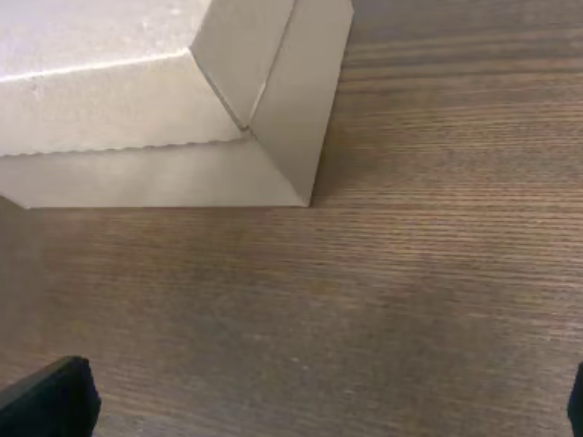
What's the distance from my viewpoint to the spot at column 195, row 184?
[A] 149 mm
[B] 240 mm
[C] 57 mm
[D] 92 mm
B
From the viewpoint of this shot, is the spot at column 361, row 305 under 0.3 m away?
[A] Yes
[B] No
A
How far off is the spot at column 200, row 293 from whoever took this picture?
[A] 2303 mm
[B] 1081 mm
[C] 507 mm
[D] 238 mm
D
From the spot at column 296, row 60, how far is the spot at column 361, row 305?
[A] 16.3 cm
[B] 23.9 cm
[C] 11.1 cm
C
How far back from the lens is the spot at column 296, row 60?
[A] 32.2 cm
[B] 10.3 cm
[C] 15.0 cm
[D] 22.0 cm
D
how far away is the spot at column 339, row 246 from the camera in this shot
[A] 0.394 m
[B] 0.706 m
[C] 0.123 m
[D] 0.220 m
D
